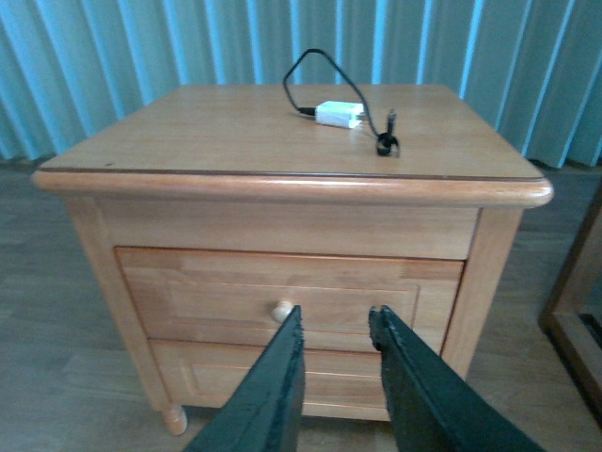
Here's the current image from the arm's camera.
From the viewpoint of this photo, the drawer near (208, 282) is 43 centimetres away.
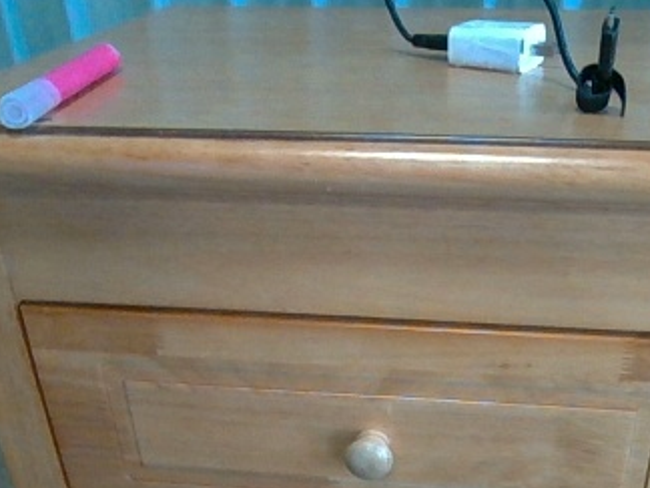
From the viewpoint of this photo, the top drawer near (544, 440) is 40 centimetres away.
